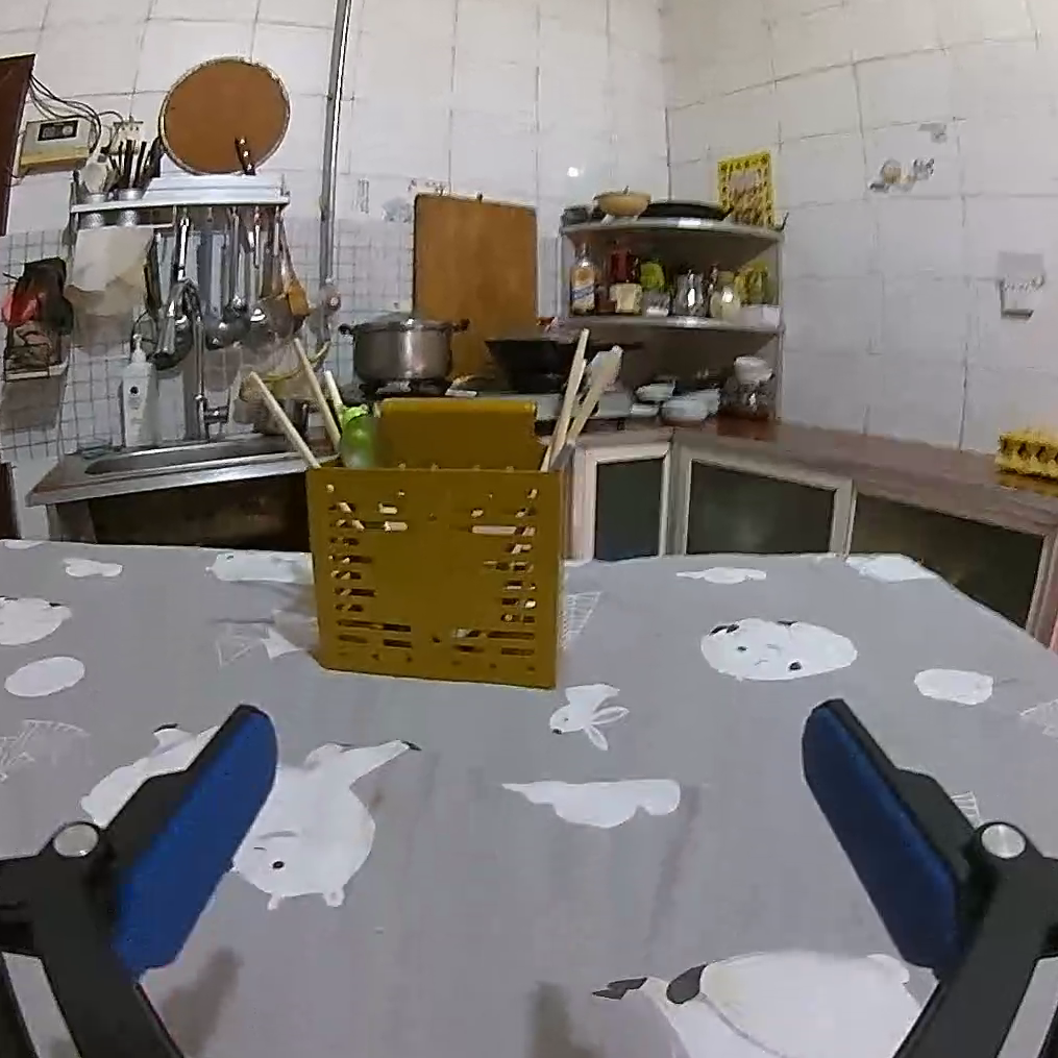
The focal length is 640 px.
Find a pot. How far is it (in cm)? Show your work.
Location: (404, 350)
Edge pixels: (403, 314), (407, 382)
Apparent span = √((407 - 403)² + (382 - 314)²) = 68 px
True span ≈ 15.9 cm
Depth = focal length · true span / apparent span = 640 · 15.9 / 68 = 149.6 cm
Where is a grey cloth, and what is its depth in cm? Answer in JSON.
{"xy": [743, 825], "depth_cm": 24.7}
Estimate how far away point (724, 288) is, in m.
1.920
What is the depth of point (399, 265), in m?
1.747
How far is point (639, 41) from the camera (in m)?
2.035
